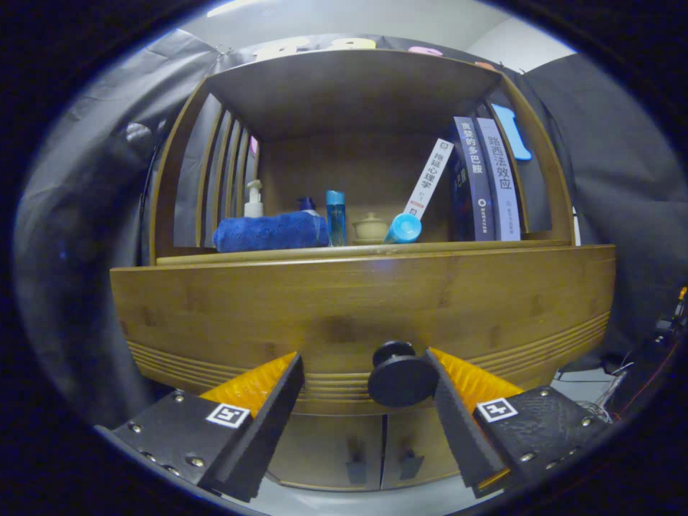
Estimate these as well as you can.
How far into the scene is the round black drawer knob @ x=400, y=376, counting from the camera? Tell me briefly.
Somewhere near 11.2cm.

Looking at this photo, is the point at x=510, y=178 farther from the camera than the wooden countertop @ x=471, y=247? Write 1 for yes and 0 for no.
1

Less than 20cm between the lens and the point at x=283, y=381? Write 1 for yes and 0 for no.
1

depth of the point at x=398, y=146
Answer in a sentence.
It's roughly 54.3cm from the lens.

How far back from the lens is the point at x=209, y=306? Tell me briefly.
Roughly 20.2cm.

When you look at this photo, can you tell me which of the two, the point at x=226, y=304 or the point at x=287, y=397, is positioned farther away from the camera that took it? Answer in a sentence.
The point at x=226, y=304 is deeper.

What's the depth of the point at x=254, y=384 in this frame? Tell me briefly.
10.0cm.

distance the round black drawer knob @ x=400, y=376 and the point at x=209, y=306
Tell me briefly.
Best guess: 18.9cm.

